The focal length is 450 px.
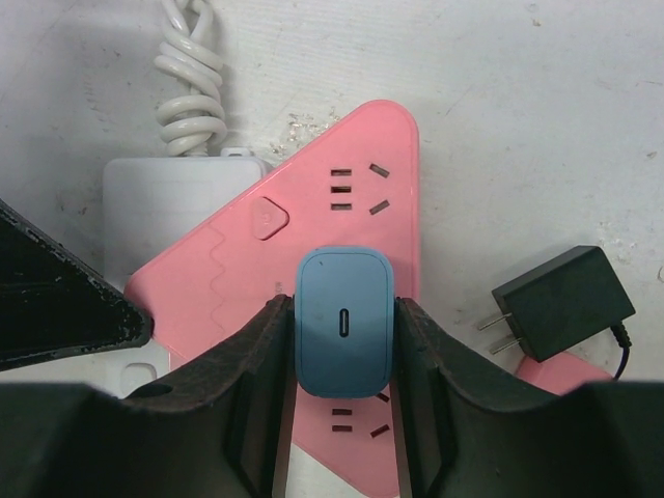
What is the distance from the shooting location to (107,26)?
0.24 meters

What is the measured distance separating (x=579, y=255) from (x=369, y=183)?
4.11 inches

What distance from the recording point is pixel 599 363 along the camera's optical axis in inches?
8.52

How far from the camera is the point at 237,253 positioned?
0.17 meters

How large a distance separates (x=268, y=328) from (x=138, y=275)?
0.09 m

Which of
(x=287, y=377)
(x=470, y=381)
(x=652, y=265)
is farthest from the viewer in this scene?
(x=652, y=265)

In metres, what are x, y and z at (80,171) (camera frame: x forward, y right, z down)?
(0.244, -0.134, -0.041)

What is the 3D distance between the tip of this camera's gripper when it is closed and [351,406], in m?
0.04

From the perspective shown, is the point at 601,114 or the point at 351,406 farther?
the point at 601,114

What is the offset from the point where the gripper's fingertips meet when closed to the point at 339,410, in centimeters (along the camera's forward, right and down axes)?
(1.5, -0.1, 4.1)

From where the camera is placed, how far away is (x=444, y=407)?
0.228ft

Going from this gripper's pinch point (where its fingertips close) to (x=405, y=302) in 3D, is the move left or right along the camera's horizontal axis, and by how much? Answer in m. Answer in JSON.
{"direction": "right", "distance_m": 0.018}

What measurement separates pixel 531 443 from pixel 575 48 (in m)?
0.23

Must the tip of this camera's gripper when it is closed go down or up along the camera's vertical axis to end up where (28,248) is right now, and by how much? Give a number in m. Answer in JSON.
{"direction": "up", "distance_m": 0.018}

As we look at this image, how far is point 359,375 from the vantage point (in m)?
0.14

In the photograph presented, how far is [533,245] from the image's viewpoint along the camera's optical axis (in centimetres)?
21.9

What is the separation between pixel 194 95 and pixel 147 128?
37 millimetres

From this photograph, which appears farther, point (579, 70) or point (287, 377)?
point (579, 70)

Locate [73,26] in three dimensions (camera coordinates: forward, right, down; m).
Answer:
(0.243, -0.137, -0.118)

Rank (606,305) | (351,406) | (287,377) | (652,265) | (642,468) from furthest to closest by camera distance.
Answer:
(652,265) → (606,305) → (351,406) → (287,377) → (642,468)

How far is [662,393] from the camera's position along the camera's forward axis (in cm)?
3.3

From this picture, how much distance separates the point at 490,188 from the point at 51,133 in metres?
0.23

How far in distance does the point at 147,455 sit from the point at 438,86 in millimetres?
216

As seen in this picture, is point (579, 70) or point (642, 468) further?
point (579, 70)

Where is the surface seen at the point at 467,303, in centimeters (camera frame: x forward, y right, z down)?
(22.3, 6.8, 2.7)

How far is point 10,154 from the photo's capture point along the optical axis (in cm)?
24.8

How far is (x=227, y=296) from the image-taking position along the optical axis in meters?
0.17
